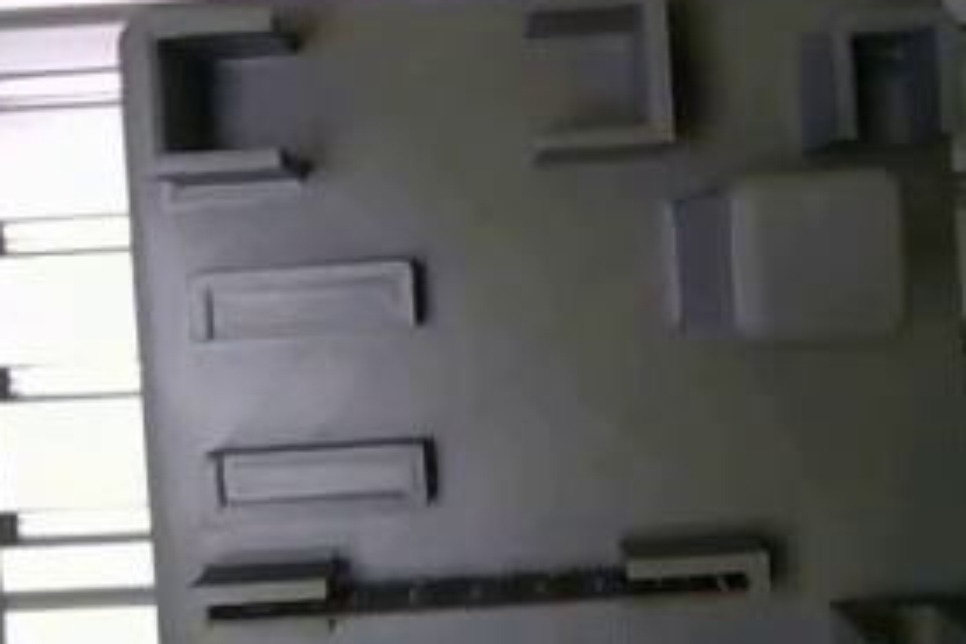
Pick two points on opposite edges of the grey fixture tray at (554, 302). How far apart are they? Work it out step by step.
Physical size: about 21.5 cm
Edges: (149, 398), (960, 356)
Apparent size = sqrt((960 - 149)^2 + (398 - 356)^2) = 812 px
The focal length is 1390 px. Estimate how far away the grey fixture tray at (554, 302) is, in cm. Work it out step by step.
Depth = focal length * physical size / apparent size = 1390 * 21.5 / 812 = 36.8 cm
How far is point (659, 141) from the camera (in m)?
0.33
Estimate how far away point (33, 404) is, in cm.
37.5
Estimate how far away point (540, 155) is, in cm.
34.2
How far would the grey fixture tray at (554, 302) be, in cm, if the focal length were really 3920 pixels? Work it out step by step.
Depth = focal length * physical size / apparent size = 3920 * 21.5 / 812 = 103.8 cm
